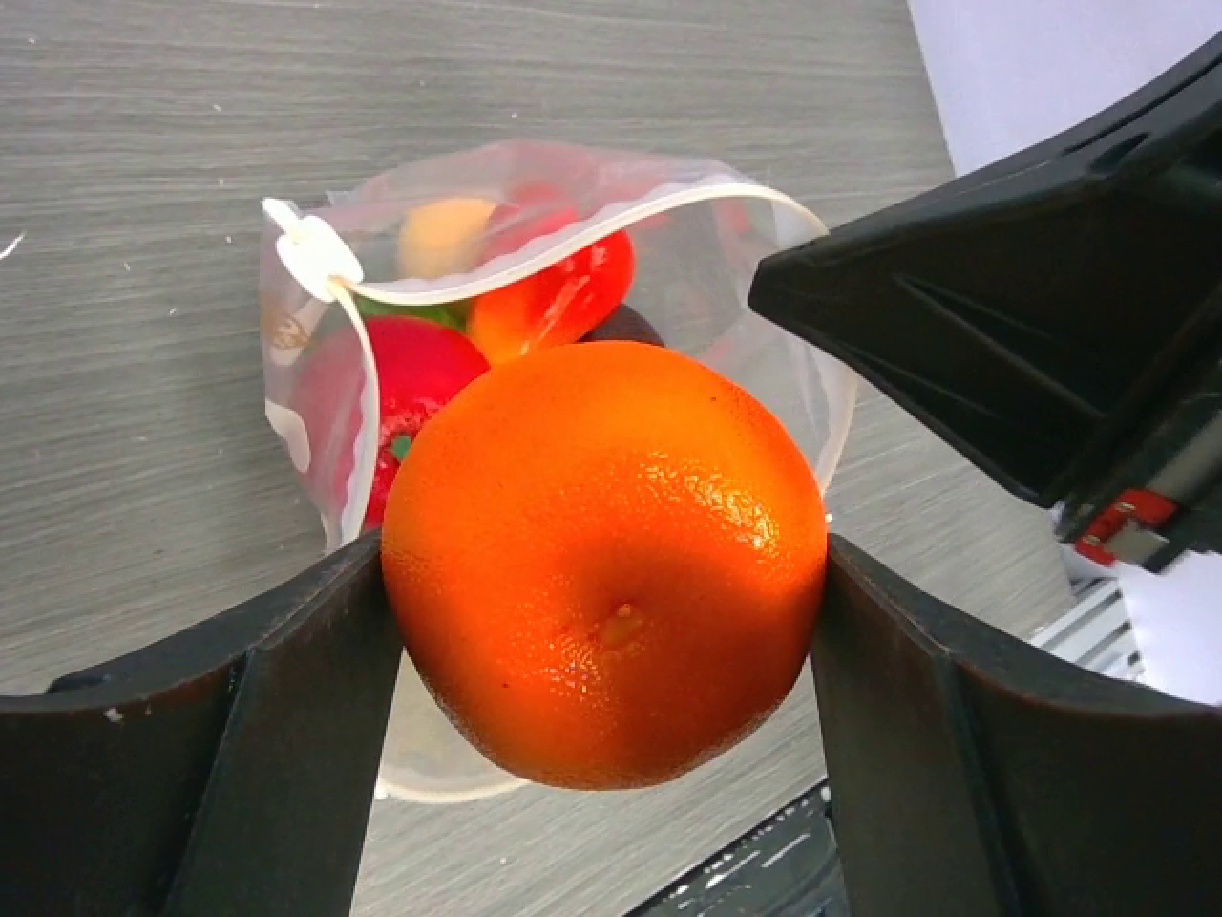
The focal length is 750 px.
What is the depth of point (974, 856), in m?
0.076
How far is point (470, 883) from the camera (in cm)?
35.1
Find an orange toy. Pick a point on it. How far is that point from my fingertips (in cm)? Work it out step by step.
Where the fingertips would meet: pixel (600, 547), depth ≈ 14.9 cm
Orange toy: pixel (604, 533), depth ≈ 10.6 cm
Forward = object depth - fingertip depth = 10.6 - 14.9 = -4.3 cm
Right of the fingertips ≈ 0.1 cm
Down from the fingertips ≈ -0.7 cm
Straight-line distance = √(forward² + right² + down²) = √((-4.3)² + 0.1² + (-0.7)²) = 4.4 cm
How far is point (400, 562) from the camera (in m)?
0.114
